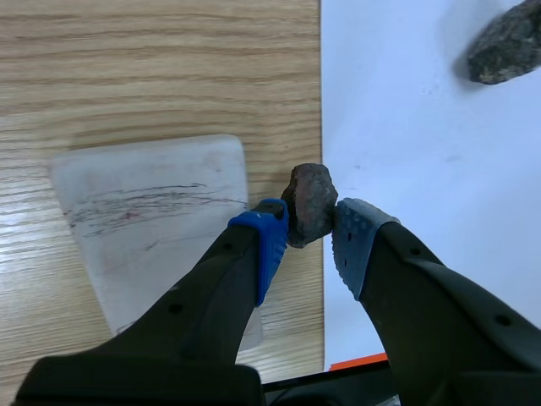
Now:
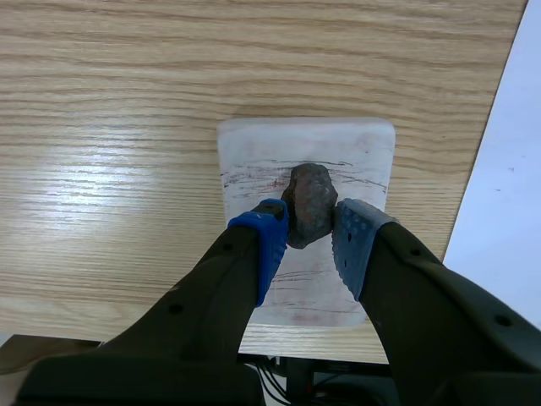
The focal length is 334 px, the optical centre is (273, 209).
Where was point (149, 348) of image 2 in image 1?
on the gripper
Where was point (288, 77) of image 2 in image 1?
[111, 110]
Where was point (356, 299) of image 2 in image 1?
on the gripper
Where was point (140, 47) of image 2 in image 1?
out of view
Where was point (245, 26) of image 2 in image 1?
[46, 63]
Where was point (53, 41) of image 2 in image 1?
out of view
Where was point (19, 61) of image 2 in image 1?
out of view
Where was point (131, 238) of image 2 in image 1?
out of view
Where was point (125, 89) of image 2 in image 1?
out of view
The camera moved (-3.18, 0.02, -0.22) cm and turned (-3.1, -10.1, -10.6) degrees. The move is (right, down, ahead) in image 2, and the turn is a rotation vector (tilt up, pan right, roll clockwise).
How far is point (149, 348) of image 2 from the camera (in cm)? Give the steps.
Match in image 1: it moves with the camera, so can't triangulate
Depth by eye ~ 6.8 cm
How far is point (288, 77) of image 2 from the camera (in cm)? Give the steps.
Match in image 1: (111, 110)
Lens distortion: small
With the camera's turn undone = (111, 110) rotated by (3.1, 10.1, 10.6) degrees = (197, 75)
Parallax in x = 197 - 288 = -91 px
Pixels from centre = 197 - 273 = -76 px
Depth = (focal length * move right - pixels from centre * move ahead) / parallax = (334 * (-3.18) - (-76) * (-0.22)) / (-91) = (-1062.12 - 16.72) / (-91) = -1078.84 / (-91) = 11.9 cm
